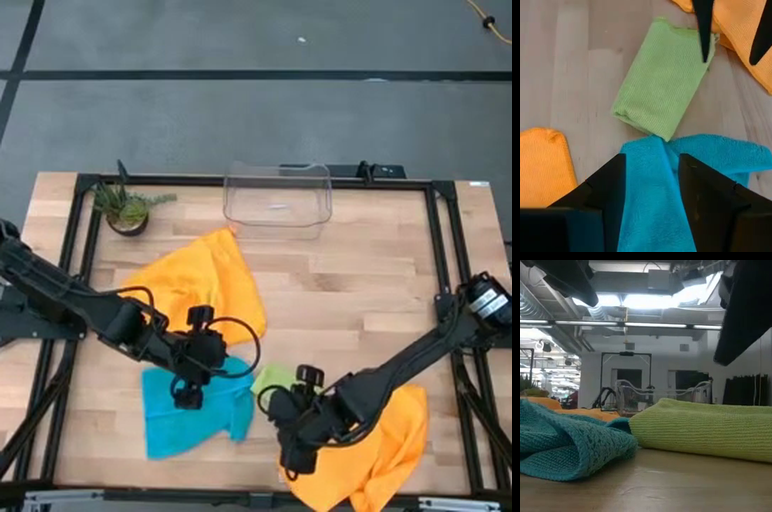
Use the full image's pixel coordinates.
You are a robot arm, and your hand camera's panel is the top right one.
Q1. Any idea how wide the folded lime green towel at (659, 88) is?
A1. 7.9 cm

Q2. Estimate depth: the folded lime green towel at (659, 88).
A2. 25.4 cm

